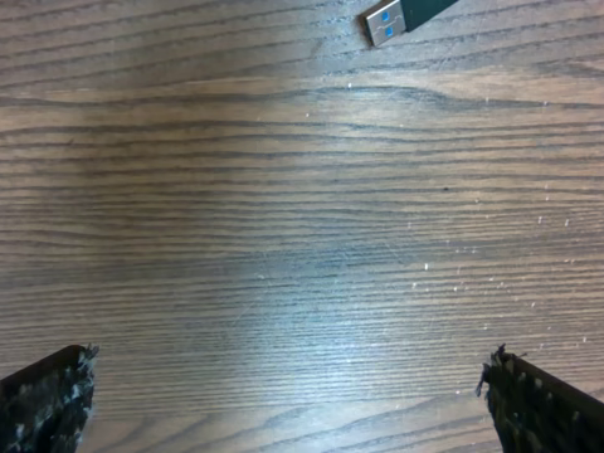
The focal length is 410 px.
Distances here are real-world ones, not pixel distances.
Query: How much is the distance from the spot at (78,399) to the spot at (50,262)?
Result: About 10.9 centimetres.
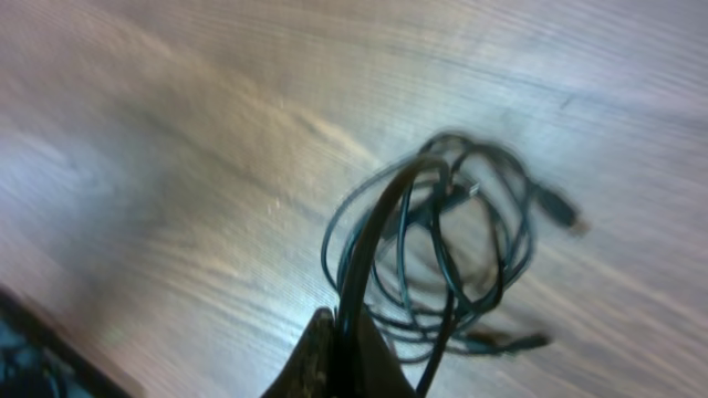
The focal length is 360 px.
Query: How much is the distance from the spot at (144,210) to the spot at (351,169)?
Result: About 22.7 centimetres.
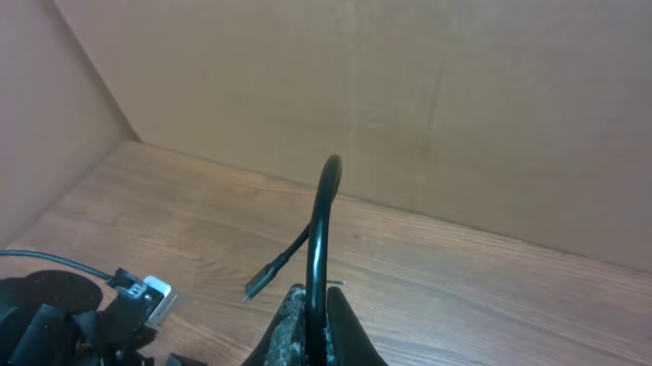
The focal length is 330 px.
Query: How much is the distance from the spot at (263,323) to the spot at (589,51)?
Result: About 63.3 centimetres.
